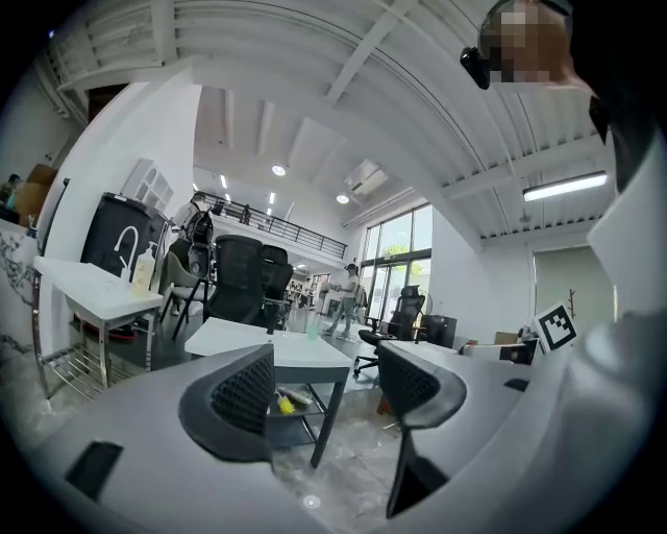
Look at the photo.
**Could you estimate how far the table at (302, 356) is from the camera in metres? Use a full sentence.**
Seen from the camera, the table at (302, 356) lies at a depth of 0.63 meters.

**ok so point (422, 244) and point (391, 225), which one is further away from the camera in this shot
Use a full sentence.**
Comparing point (422, 244) with point (391, 225), the object at greater depth is point (391, 225).

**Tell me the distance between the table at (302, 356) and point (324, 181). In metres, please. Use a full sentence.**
A straight line from the table at (302, 356) to point (324, 181) would be 6.38 meters long.

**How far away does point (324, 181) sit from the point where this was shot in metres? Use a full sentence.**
The distance from the camera to point (324, 181) is 5.77 meters.

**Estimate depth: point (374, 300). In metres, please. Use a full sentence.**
Judging by eye, point (374, 300) is 5.54 meters from the camera.

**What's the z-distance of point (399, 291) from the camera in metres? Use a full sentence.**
The image puts point (399, 291) at a depth of 4.70 meters.

